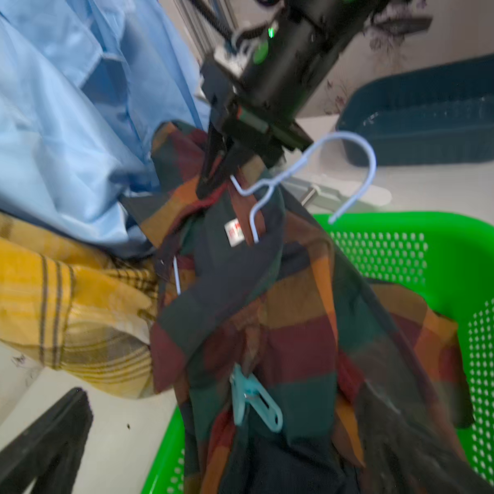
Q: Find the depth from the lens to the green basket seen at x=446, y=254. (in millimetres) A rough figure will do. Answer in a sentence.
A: It's roughly 272 mm from the lens.
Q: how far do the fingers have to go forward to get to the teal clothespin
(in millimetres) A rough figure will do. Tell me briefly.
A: Looks like 79 mm.
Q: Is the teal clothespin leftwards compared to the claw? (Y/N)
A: N
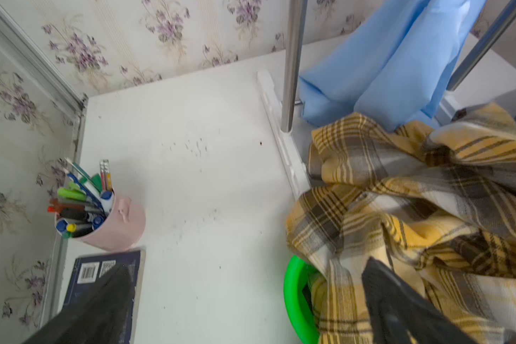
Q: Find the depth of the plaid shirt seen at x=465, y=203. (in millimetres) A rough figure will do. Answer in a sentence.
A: It's roughly 267 mm from the lens.
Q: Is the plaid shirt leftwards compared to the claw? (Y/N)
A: N
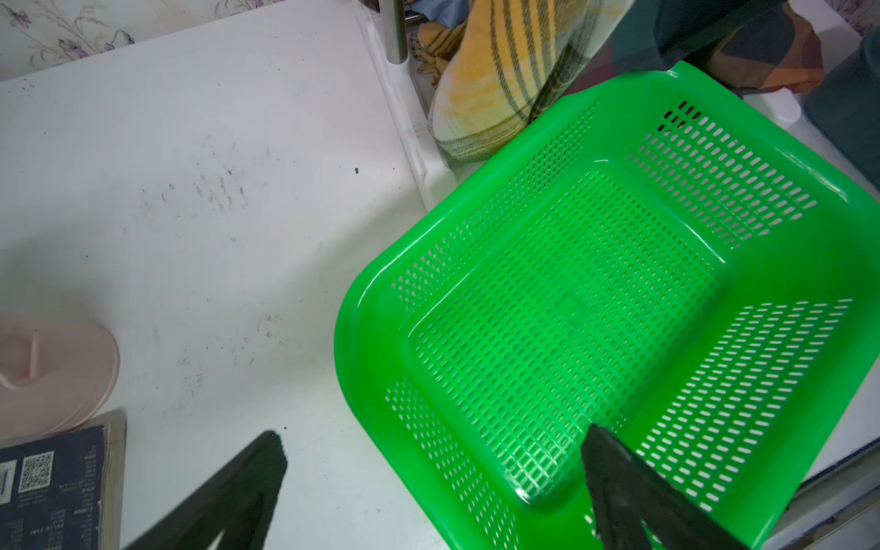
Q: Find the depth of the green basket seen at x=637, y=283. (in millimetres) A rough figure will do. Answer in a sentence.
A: It's roughly 308 mm from the lens.
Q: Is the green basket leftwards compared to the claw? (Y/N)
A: N
